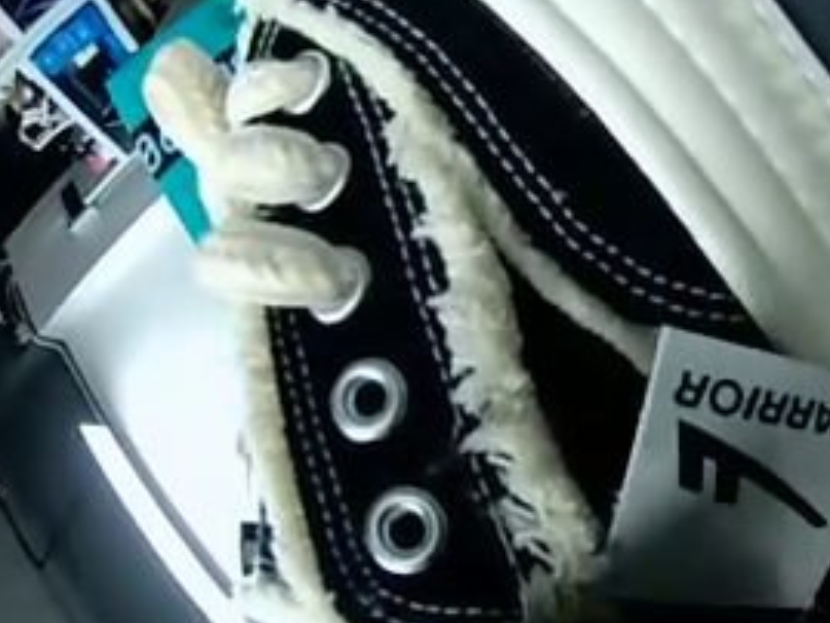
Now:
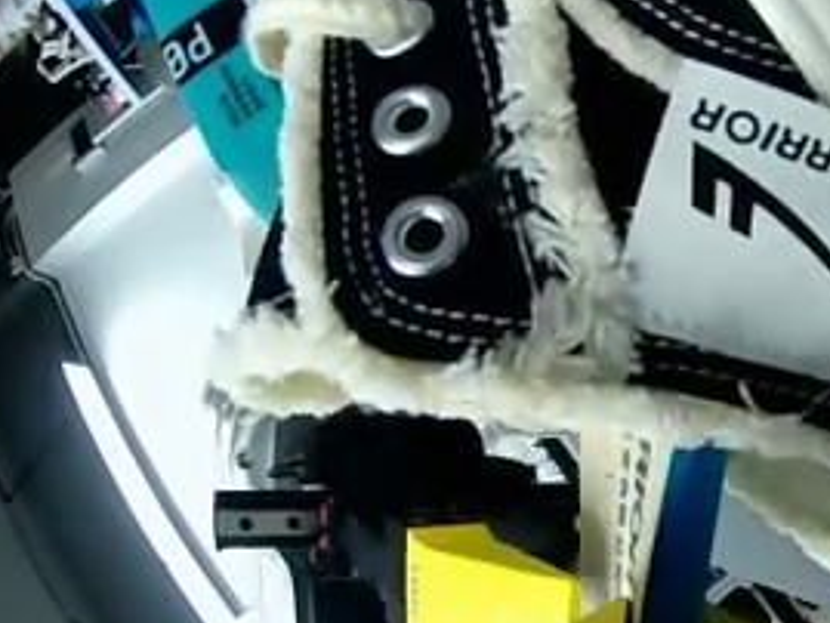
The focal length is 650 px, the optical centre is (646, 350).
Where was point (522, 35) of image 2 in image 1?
[462, 302]
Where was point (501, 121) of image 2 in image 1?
[458, 399]
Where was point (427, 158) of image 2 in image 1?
[393, 443]
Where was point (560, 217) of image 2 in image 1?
[533, 505]
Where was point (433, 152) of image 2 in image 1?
[397, 436]
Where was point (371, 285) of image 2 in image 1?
[366, 586]
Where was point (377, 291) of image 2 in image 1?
[373, 592]
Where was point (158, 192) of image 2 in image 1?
[155, 245]
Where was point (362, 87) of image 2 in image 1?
[314, 363]
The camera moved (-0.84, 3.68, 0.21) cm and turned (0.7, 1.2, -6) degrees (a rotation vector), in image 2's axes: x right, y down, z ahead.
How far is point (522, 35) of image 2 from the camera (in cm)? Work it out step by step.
Match in image 1: (462, 302)
Lens distortion: too large to triangulate
Estimated depth: about 8.6 cm
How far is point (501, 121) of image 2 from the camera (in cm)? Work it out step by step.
Match in image 1: (458, 399)
Lens distortion: too large to triangulate
Estimated depth: about 8.6 cm
